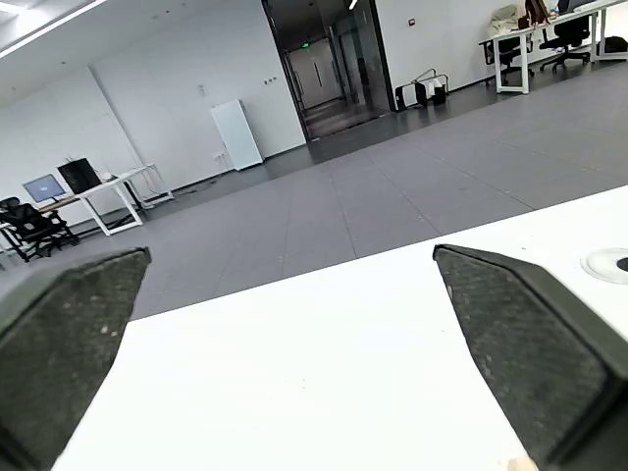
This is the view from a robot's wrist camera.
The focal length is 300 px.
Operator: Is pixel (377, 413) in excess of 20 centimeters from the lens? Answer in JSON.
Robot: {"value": true}
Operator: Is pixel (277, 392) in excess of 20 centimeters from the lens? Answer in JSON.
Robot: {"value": true}
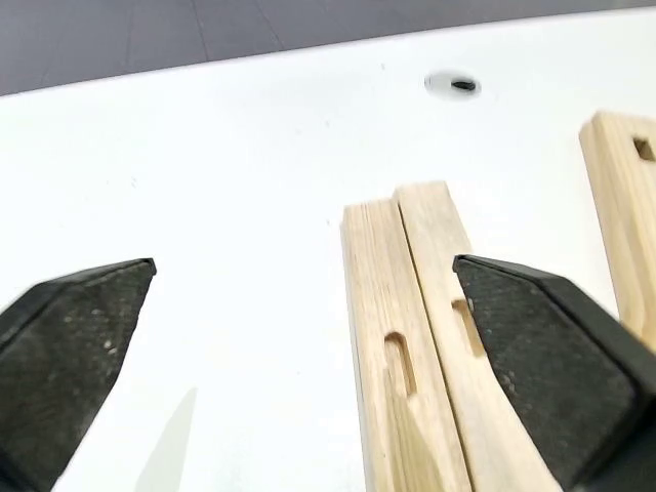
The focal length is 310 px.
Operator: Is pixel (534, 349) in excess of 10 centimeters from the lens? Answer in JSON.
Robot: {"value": false}
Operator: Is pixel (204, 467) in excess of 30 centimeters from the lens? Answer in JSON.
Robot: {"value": false}
